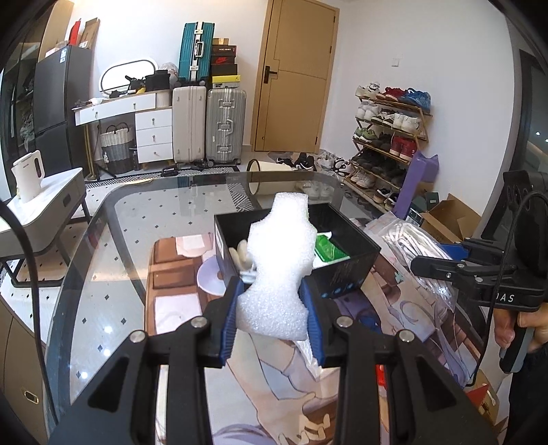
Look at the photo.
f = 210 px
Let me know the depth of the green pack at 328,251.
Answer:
around 270 millimeters
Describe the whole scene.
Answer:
A gripper with purple fingers holds a lumpy white object over a glass table, where an open black box holds some green and white items. Another black robotic gripper, with a person's hand near it, reaches in from the right holding something clear and shiny. Behind the table are suitcases, a white desk, a wooden door and a rack of shoes.
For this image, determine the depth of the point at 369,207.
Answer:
around 525 millimeters
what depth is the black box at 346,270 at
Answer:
around 220 millimeters
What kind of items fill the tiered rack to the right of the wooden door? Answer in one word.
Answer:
Shoes
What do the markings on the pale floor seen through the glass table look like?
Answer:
They are small, dark, leaf-like marks scattered over the pale surface.
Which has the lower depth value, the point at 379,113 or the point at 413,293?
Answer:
the point at 413,293
